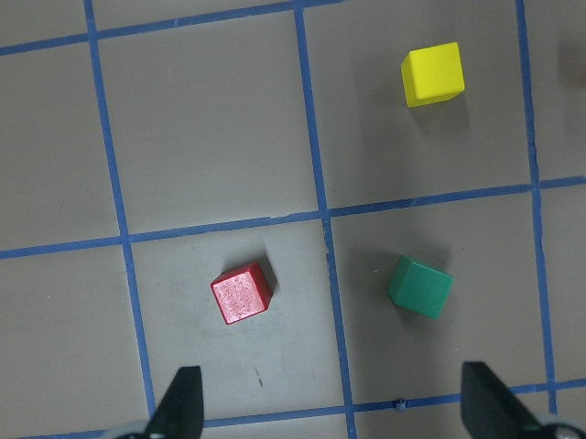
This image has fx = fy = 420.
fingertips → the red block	30.6 centimeters.
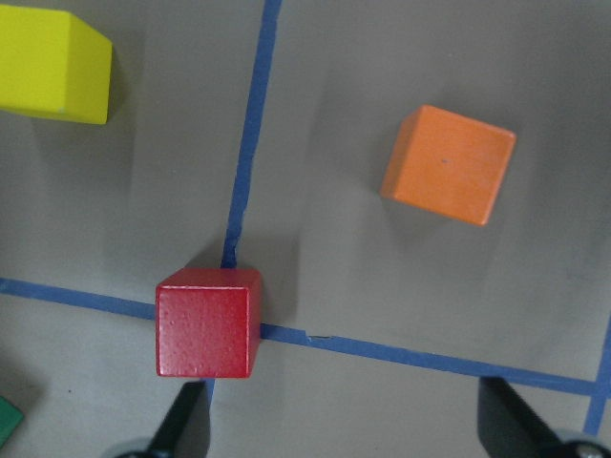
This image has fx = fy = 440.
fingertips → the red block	9.3 centimeters.
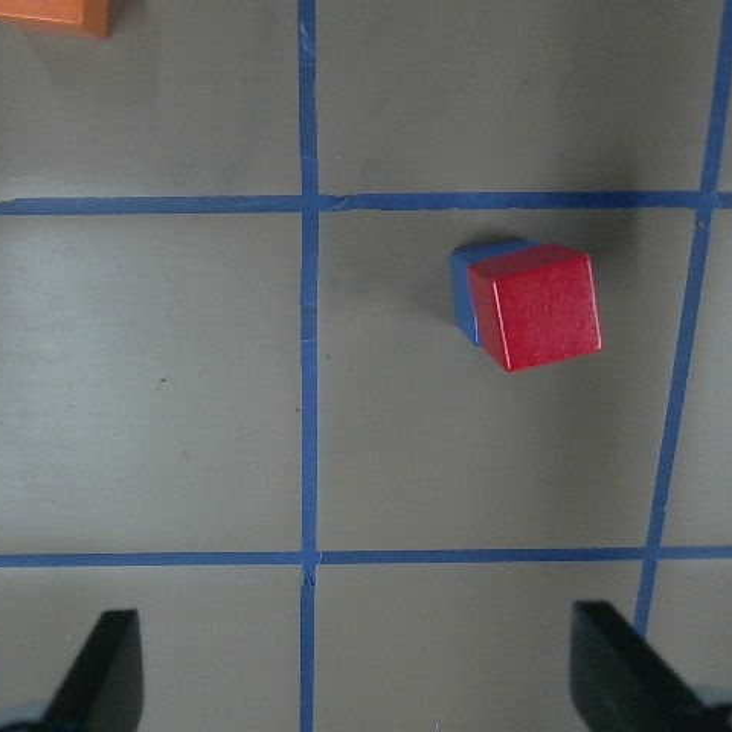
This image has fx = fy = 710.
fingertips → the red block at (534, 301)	22.7 centimeters.
